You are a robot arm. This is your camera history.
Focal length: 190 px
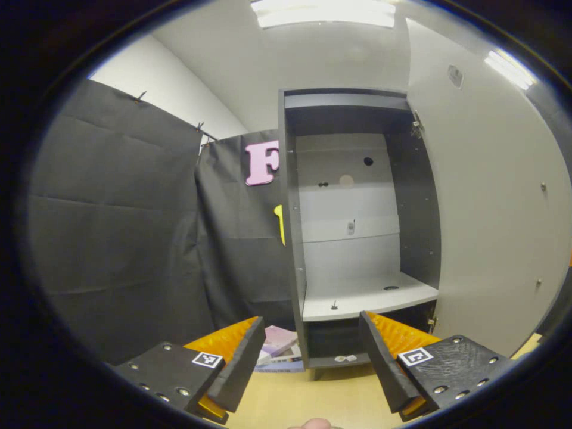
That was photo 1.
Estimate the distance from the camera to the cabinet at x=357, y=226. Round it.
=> 26 inches
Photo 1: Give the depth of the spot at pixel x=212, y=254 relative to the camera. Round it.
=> 42 inches
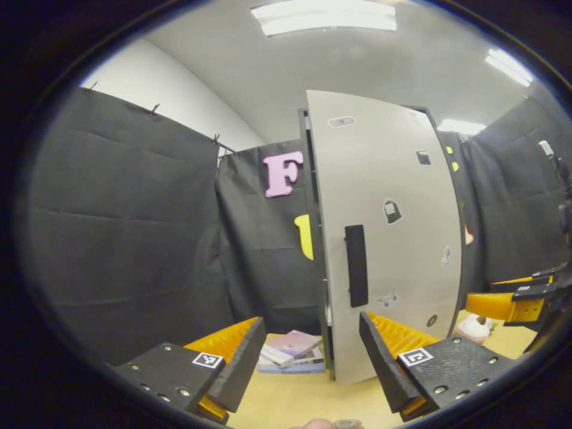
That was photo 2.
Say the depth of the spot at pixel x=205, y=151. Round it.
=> 50 inches
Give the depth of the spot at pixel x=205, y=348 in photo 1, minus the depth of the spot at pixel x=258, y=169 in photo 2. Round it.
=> -50 inches
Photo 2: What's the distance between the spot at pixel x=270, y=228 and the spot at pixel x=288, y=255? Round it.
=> 9 inches
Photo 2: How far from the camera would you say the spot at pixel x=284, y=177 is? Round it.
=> 50 inches
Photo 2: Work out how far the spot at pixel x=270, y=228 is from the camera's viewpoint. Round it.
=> 46 inches
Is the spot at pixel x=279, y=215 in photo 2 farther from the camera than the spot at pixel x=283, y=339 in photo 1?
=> yes
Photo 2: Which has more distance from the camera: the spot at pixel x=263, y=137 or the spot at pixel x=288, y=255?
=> the spot at pixel x=263, y=137
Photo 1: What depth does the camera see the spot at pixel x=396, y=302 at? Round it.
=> 15 inches
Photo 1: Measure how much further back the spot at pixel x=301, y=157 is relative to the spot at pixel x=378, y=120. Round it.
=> 7 inches
